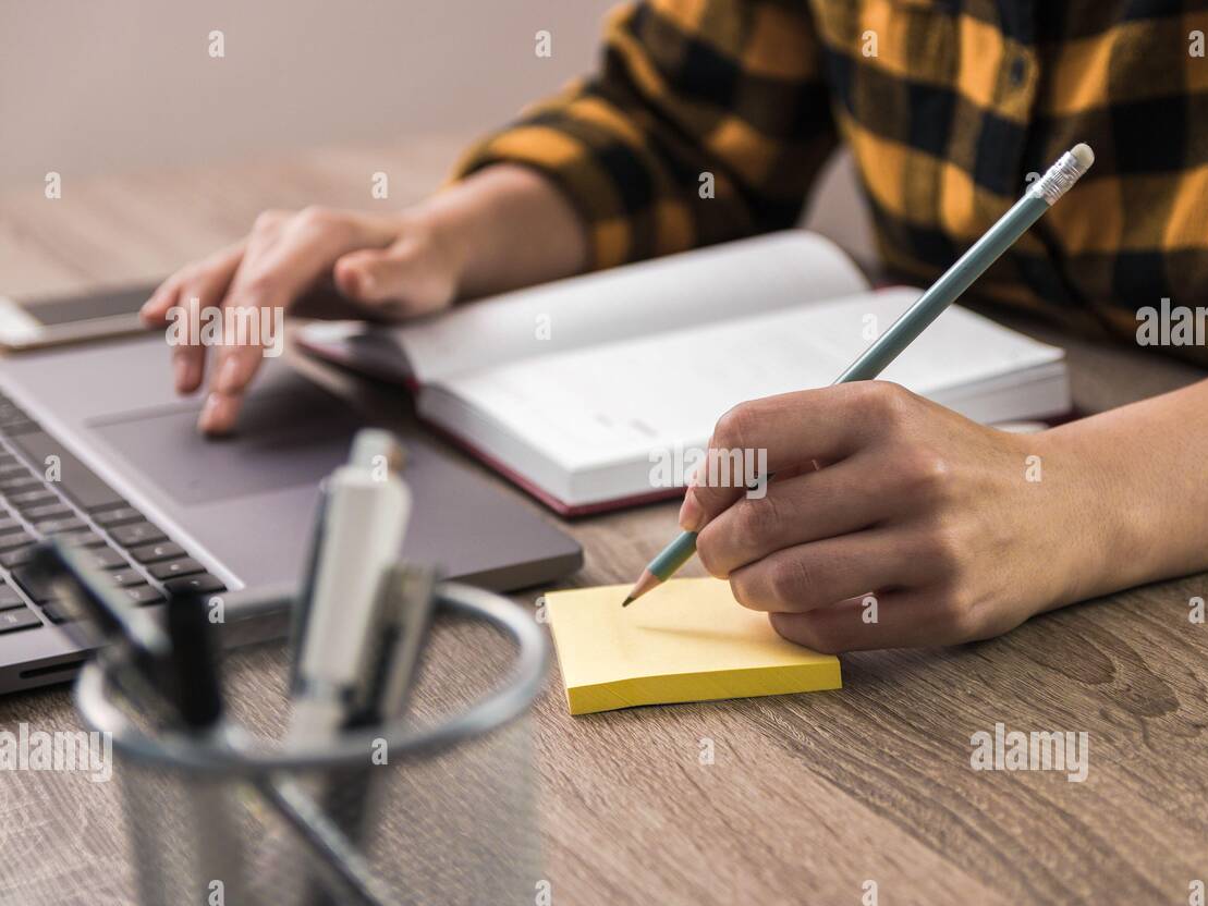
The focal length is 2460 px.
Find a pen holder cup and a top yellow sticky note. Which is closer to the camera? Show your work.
Pen holder cup: at (343, 805), depth ~ 49.4 cm
Top yellow sticky note: at (675, 649), depth ~ 66.6 cm
Compare the depths: 49.4 < 66.6
Closer: pen holder cup
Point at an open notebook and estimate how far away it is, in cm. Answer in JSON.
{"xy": [674, 362], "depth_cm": 86.9}
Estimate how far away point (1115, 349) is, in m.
0.94
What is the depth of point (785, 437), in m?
0.66
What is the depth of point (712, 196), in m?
1.11
